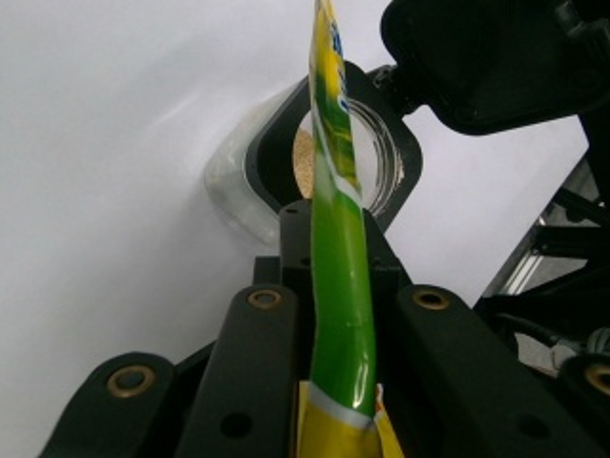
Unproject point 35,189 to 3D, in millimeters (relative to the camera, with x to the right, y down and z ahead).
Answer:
(-133, -19, 194)

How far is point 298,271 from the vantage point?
0.09 meters

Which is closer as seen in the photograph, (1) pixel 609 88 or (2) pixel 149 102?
(1) pixel 609 88

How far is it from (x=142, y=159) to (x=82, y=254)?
2.31 inches

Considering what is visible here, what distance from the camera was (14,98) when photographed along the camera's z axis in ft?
0.62

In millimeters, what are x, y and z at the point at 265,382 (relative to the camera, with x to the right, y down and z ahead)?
(-5, 21, 57)

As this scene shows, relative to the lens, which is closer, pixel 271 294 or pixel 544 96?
pixel 271 294

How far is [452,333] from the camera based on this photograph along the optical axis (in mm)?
69

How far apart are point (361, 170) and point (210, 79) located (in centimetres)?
10.6

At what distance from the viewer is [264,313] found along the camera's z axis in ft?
0.24

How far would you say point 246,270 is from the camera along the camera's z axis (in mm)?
251

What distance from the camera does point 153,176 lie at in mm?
222

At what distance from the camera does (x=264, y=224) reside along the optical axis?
0.735 ft

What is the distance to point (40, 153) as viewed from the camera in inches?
7.68

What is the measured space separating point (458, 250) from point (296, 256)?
27.6 cm

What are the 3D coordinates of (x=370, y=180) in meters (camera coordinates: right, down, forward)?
(0.032, -0.024, 0.204)

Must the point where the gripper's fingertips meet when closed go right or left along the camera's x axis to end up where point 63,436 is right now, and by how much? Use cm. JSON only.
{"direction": "left", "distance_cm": 3.3}

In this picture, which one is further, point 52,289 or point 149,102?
point 149,102

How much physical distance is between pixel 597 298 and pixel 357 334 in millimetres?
507

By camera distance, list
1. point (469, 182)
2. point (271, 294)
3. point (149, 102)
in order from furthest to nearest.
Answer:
point (469, 182)
point (149, 102)
point (271, 294)

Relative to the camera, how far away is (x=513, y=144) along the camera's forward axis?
1.207ft

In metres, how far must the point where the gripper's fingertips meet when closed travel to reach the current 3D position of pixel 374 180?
0.10

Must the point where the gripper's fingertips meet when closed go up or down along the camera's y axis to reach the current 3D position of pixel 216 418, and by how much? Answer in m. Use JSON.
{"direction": "down", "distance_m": 0.022}

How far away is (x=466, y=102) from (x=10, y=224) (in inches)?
8.63

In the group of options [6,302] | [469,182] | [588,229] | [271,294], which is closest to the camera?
[271,294]

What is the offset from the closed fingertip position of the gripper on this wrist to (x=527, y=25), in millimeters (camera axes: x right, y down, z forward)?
(73, -72, 34)

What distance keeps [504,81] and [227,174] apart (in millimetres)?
136
